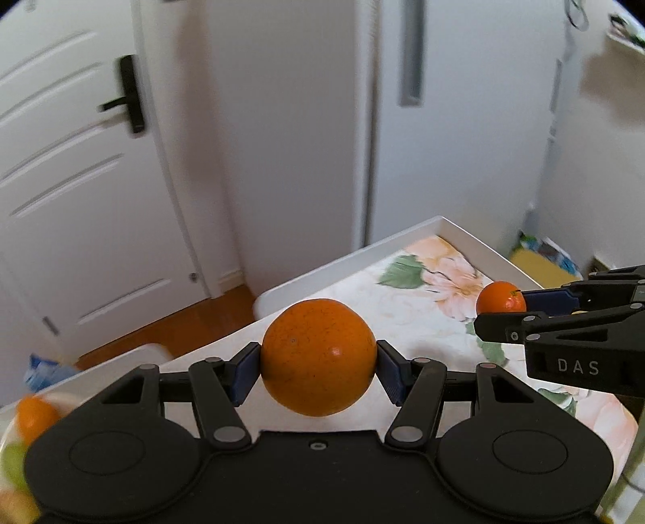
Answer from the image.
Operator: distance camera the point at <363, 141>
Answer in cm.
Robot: about 33.9 cm
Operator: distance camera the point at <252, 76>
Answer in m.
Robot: about 0.492 m
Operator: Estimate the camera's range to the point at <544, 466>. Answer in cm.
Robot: about 4.0 cm
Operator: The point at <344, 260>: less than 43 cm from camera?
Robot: yes
